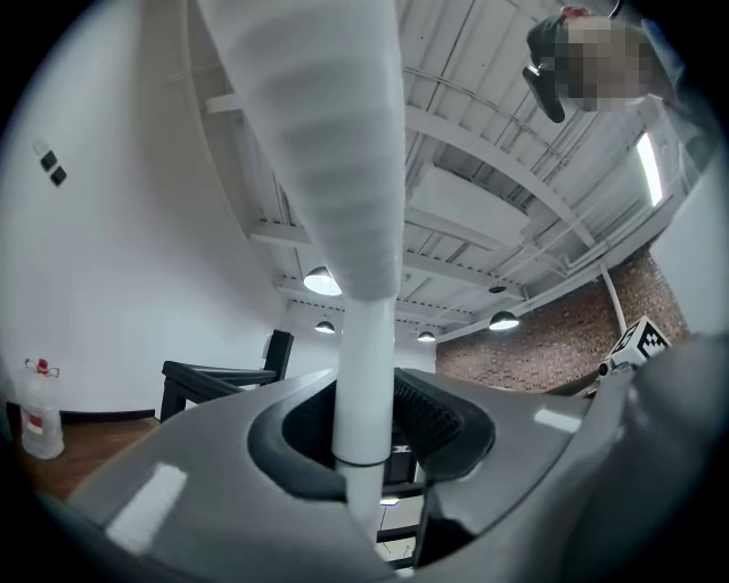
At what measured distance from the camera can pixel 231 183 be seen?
5.432 ft

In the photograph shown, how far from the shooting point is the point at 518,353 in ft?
9.981

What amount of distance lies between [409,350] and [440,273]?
4.080 metres

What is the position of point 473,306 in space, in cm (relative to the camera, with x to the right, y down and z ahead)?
(313.4, 57.9, 455.0)

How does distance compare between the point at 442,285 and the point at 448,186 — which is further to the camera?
the point at 442,285

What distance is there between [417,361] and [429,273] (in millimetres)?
4328

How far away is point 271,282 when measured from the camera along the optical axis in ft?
12.346

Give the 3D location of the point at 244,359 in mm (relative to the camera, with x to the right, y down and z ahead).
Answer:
(-2465, 1467, 2922)

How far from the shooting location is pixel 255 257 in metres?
2.820

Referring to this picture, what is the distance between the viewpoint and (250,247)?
8.372 ft

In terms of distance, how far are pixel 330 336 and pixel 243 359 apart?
9.849 ft

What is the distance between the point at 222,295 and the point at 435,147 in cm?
325.7

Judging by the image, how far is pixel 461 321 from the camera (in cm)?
490.5

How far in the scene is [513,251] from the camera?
2.422m

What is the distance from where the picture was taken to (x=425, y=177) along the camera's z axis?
1.410 meters

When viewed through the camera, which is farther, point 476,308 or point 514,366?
point 476,308

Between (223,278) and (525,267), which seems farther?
(525,267)

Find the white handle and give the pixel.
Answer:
(341, 171)
